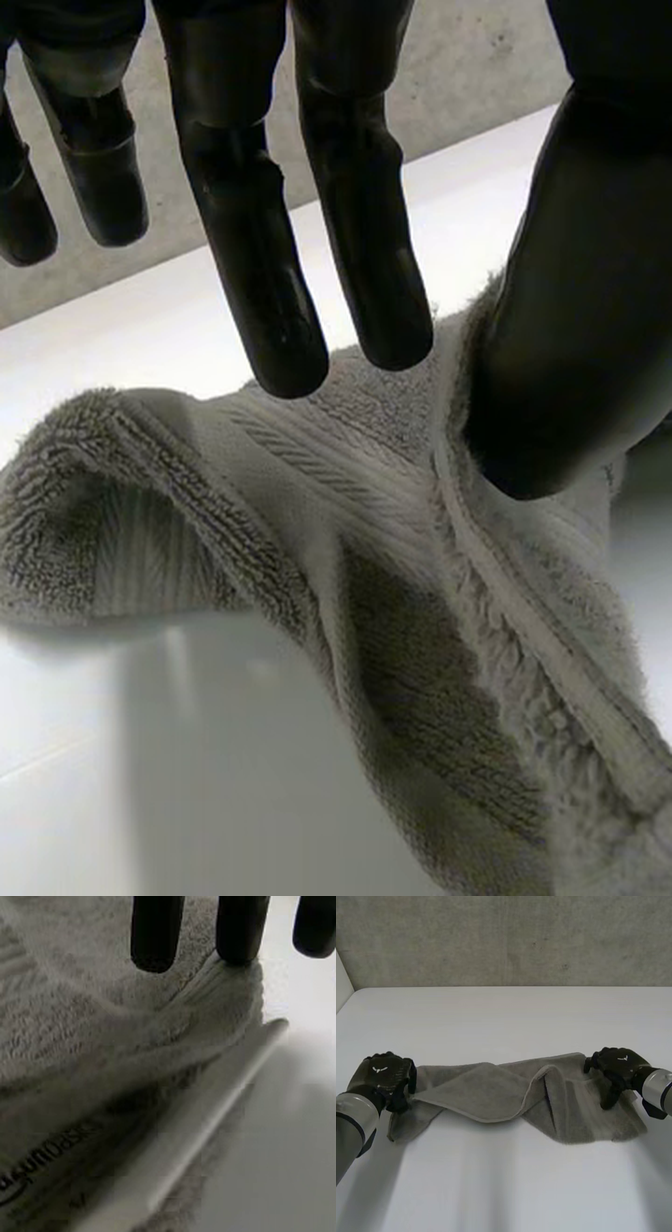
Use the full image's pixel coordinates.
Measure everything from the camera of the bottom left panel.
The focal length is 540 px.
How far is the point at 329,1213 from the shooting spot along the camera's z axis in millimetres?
234

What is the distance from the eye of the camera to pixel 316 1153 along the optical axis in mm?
260

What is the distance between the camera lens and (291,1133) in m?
0.267

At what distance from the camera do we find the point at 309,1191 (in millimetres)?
240

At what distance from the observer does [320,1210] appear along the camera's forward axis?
234mm
